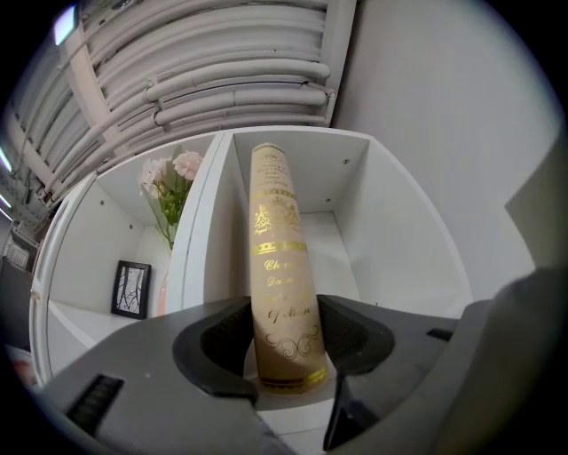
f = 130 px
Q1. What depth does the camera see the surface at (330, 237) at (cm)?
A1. The range from the camera to the surface at (330, 237) is 37.0 centimeters.

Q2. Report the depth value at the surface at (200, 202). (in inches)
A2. The estimated depth of the surface at (200, 202) from the camera is 4.4 inches.

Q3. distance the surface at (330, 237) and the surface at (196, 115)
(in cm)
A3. The distance of the surface at (330, 237) from the surface at (196, 115) is about 96.1 centimeters.

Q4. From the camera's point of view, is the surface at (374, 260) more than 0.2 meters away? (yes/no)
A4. yes

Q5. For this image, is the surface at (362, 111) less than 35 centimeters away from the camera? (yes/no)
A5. no

